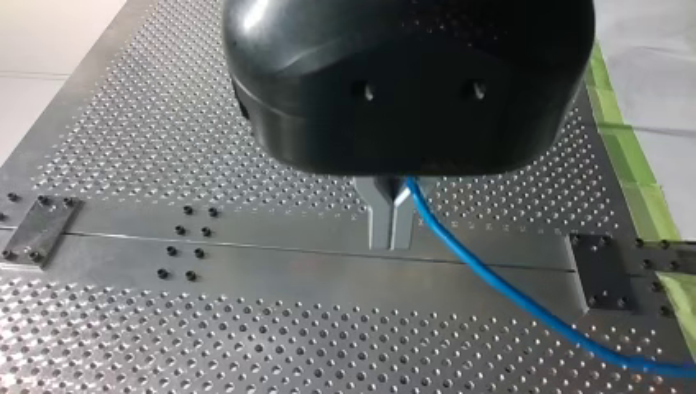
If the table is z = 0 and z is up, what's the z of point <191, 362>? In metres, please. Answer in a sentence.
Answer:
Its height is 0.000 metres.
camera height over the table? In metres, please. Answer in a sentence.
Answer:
It's 0.452 metres up.
